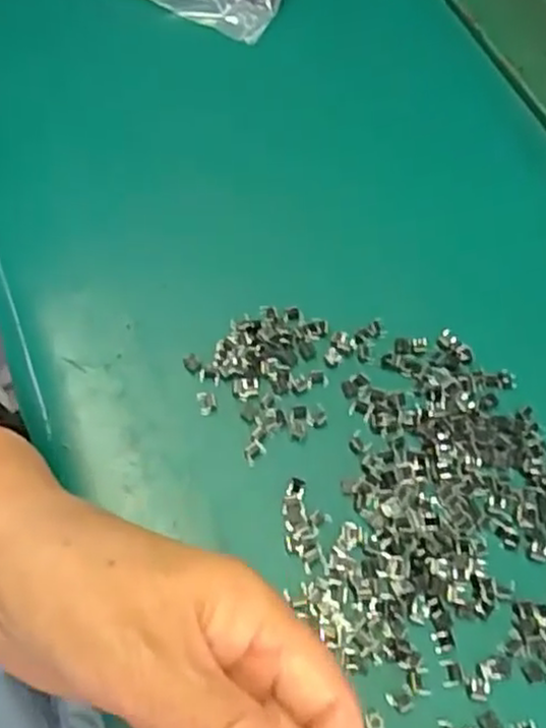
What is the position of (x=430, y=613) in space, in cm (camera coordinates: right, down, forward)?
(5.7, 9.1, 28.4)

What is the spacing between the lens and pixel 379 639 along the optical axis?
0.279 metres

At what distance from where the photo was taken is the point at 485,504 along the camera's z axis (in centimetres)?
30.4

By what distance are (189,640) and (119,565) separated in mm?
28

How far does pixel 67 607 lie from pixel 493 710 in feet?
0.524

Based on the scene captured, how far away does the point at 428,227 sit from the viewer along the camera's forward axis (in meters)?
0.521

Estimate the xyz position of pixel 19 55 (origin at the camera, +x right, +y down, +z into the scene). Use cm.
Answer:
(-40.0, -48.8, 109.7)

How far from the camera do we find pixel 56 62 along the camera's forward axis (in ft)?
3.625

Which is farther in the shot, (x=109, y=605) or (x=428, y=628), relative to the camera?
(x=428, y=628)

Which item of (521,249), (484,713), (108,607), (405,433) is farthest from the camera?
(521,249)

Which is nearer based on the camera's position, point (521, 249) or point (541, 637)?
point (541, 637)

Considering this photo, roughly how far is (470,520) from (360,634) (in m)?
0.063

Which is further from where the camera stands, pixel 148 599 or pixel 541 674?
pixel 541 674

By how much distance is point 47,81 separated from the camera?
3.724 feet

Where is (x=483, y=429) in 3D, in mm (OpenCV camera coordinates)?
(88, 26, 317)

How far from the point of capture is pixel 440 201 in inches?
20.03

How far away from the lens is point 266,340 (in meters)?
0.325

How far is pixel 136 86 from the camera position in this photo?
113.8 centimetres

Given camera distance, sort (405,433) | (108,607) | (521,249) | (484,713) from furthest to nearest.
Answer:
(521,249) > (405,433) > (484,713) > (108,607)

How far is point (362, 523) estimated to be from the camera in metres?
0.296

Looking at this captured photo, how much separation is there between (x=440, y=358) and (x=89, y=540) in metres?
0.180

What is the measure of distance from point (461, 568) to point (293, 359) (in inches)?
4.22

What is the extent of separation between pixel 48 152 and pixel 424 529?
117.9cm
